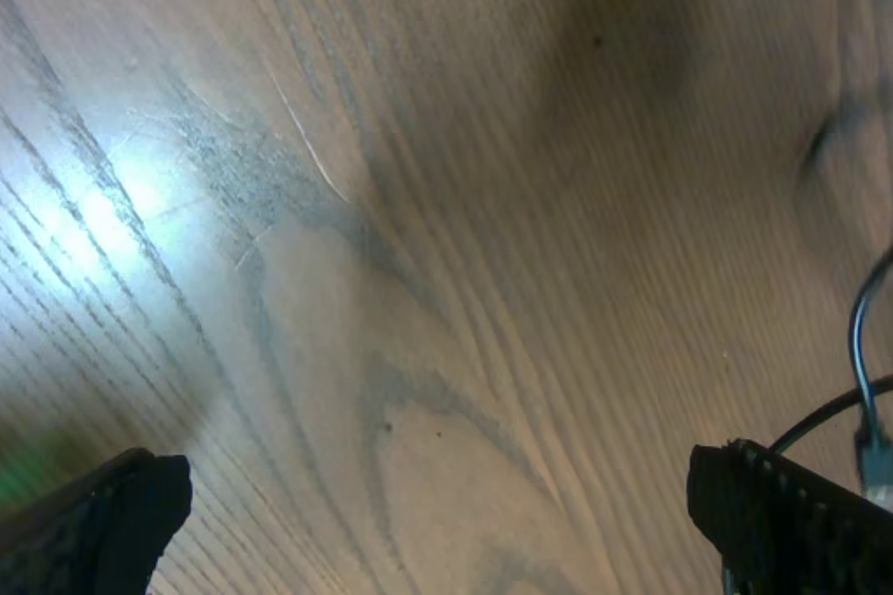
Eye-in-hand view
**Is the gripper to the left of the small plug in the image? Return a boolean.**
true

